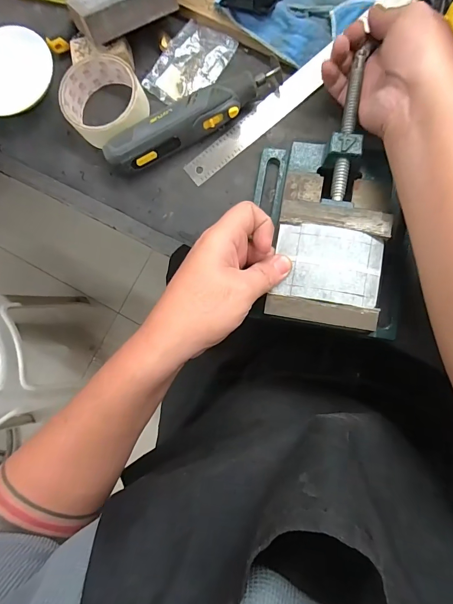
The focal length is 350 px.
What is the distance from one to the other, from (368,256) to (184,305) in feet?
0.570

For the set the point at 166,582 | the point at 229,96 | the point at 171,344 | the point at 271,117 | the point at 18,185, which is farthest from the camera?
the point at 18,185

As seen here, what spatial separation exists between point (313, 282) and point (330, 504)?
192 millimetres

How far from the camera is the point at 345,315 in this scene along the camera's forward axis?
0.307 metres

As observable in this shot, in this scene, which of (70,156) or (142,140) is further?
(70,156)

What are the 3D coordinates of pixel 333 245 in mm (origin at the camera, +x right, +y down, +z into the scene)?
(97, -51, 312)

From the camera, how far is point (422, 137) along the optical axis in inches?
10.52

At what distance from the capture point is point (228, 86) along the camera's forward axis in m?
0.359

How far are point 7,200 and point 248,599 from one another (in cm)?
149.1

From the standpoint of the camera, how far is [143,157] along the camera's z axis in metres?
0.376

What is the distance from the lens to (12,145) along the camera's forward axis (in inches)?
17.08

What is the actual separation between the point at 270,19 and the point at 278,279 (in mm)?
290

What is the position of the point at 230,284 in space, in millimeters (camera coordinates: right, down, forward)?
(4, -13, 267)

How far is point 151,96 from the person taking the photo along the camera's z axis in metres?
0.406

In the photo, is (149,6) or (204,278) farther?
(149,6)

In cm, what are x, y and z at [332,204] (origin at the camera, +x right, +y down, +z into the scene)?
(9.9, -9.1, 32.3)

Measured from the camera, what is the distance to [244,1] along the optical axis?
14.59 inches

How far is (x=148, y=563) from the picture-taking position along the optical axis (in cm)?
19.2

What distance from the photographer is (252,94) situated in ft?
1.211

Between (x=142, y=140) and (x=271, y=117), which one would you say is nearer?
(x=142, y=140)

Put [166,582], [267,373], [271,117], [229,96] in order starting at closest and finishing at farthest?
[166,582], [229,96], [271,117], [267,373]

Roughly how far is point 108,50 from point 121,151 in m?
0.119

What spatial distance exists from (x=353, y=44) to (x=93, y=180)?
306 mm
